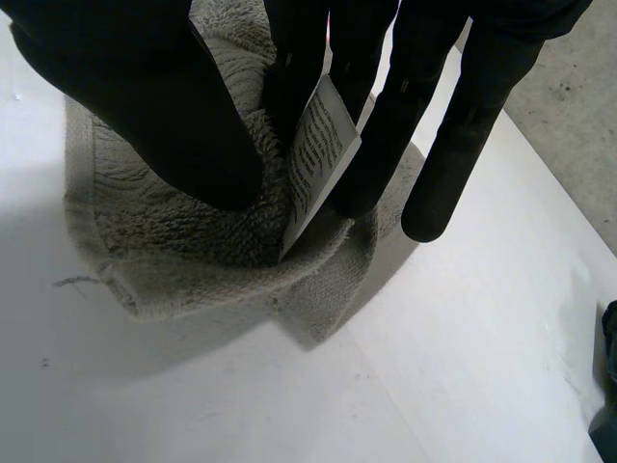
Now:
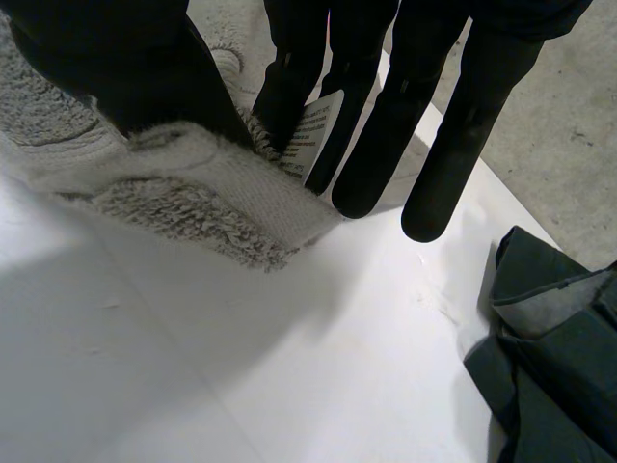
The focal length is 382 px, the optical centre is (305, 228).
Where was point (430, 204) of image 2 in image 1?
on the gripper
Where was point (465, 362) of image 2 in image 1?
[590, 433]
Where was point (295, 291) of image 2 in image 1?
[462, 359]
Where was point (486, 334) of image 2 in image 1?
[603, 404]
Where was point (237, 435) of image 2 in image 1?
out of view
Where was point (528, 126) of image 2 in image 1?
out of view
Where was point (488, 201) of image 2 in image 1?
[589, 256]
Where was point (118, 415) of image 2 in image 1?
out of view
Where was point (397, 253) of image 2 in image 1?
[527, 318]
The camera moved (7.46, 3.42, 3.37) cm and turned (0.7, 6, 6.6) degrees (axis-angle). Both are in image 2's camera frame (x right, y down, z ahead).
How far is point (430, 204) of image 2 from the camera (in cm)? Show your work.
In image 1: it moves with the camera, so can't triangulate
Estimated depth ~ 11.6 cm
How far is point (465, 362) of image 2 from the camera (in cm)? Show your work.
In image 1: (590, 433)
Lens distortion: small
With the camera's turn undone = (590, 433) rotated by (-0.7, -6, -6.6) degrees = (553, 394)
Disparity in x = 553 - 465 = 88 px
Pixels from centre = 553 - 305 = 248 px
Depth = (focal length * move right - pixels from centre * move ahead) / disparity = (382 * 7.46 - 248 * 3.37) / 88 = (2849.72 - 835.76) / 88 = 2013.96 / 88 = 22.9 cm
